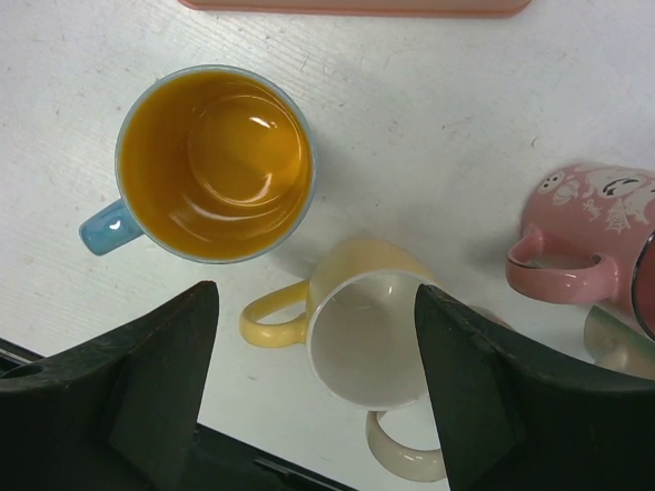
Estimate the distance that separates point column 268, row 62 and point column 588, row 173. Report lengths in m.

0.215 m

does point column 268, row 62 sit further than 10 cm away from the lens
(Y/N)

Y

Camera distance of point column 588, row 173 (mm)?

273 mm

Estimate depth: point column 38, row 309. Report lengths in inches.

12.4 in

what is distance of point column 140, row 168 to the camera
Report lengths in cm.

19.2 cm

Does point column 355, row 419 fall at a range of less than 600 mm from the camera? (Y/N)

Y

